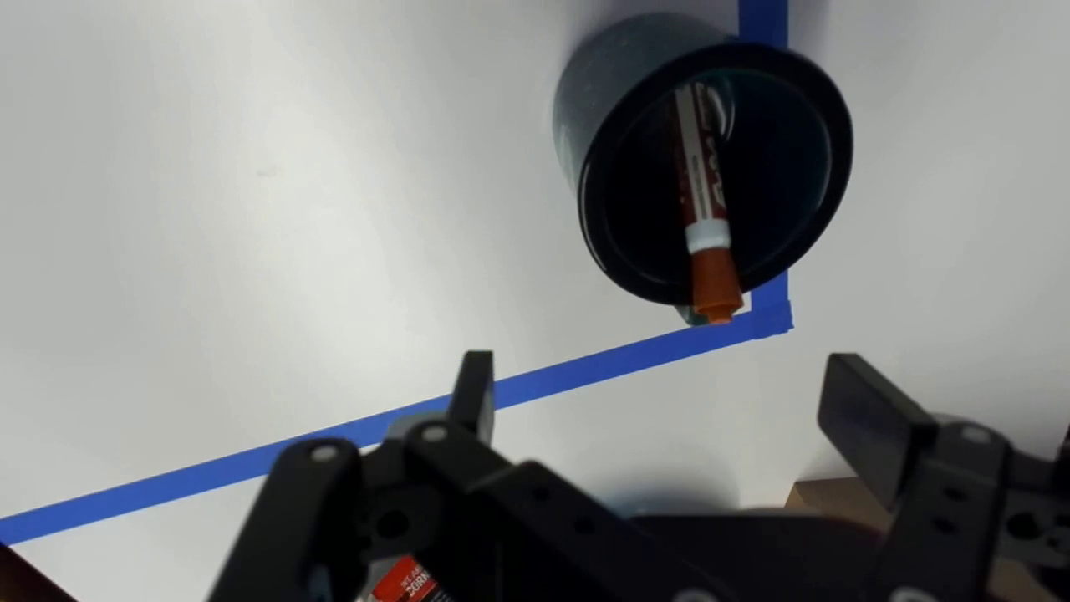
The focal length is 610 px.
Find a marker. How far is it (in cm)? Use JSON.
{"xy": [706, 192], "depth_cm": 23.9}
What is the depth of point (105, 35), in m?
0.25
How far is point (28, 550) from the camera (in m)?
0.40
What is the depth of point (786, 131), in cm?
24.1
